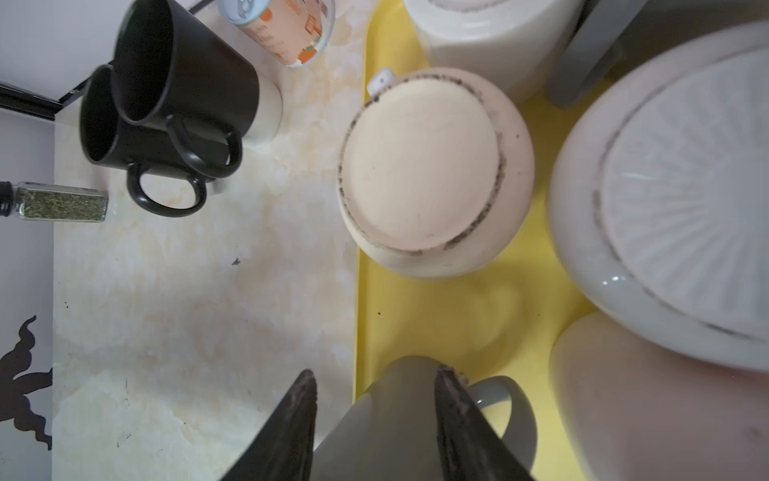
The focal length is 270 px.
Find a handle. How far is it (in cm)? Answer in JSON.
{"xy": [137, 169], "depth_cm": 24.2}
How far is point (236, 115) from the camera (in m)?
0.227
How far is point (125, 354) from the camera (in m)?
0.392
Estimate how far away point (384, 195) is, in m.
0.110
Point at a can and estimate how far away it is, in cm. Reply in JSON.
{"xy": [289, 25], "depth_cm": 21.6}
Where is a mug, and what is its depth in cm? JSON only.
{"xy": [185, 84], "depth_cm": 18.5}
